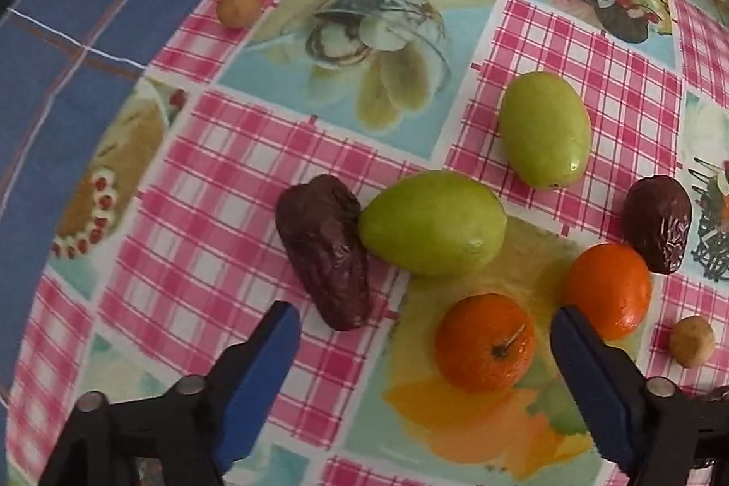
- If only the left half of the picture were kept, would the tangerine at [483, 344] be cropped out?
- Yes.
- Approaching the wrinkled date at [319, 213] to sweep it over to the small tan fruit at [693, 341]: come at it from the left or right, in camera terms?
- Left.
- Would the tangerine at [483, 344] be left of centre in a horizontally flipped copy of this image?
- Yes.
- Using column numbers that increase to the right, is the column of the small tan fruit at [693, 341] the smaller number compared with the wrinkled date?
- No.
